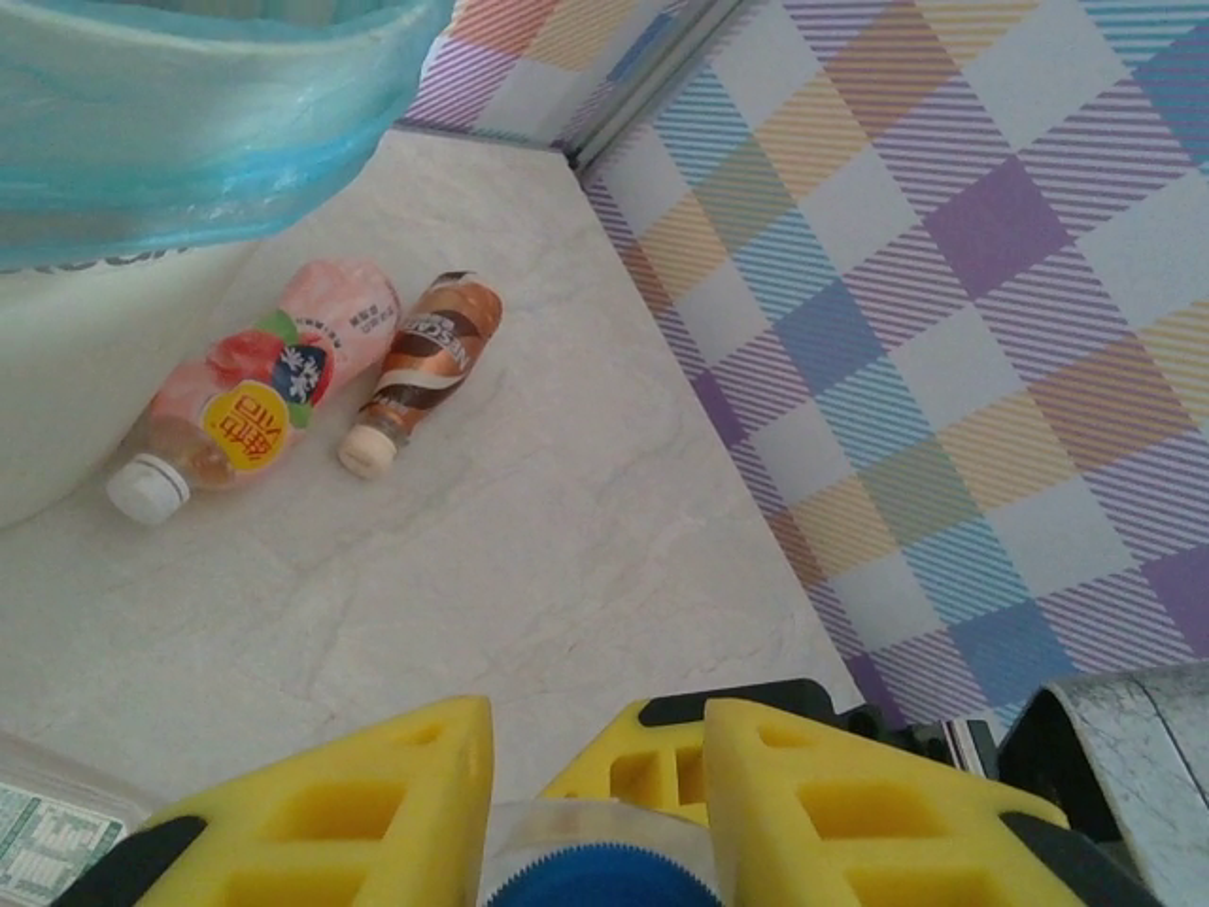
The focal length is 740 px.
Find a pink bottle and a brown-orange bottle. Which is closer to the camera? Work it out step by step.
Pink bottle: pixel (248, 388), depth ≈ 36.9 cm
Brown-orange bottle: pixel (420, 361), depth ≈ 47.7 cm
Compare the depths: 36.9 < 47.7
Closer to the camera: pink bottle
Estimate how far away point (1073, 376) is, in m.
0.622
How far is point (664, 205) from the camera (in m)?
0.831
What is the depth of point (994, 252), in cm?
63.9
